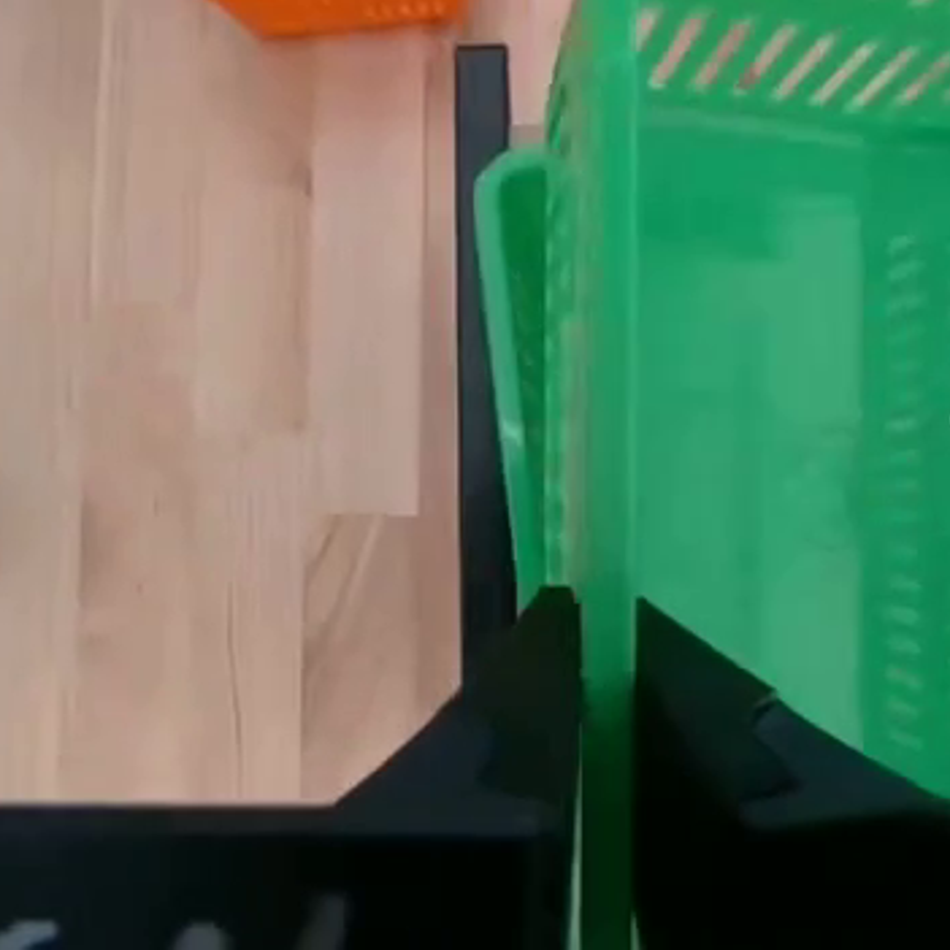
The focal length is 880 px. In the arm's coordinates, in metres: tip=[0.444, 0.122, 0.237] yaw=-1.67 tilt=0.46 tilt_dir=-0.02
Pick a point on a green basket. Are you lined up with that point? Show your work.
Green basket: pixel (870, 382)
Spot straight below the gripper: (558, 575)
Offset right in the picture ≈ 0.070 m
Offset up in the picture ≈ 0.047 m
Picture right, in the arm's axes = (cos(yaw), sin(yaw)) = (cos(-1.67), sin(-1.67)) = (-0.099, -0.995)
Picture up, in the arm's axes = (-sin(yaw), cos(yaw)) = (0.995, -0.099)
Move = offset right * picture right + offset up * picture up = 0.070 * (-0.099, -0.995) + 0.047 * (0.995, -0.099) = (0.040, -0.074) m
Target = tip + move = (0.444, 0.122) + (0.040, -0.074) = (0.484, 0.048) m
Length of the move = sqrt(0.040^2 + (-0.074)^2) = 0.084 m
Lined up (within 0.02 m)? 0.084 >= 0.02, so no
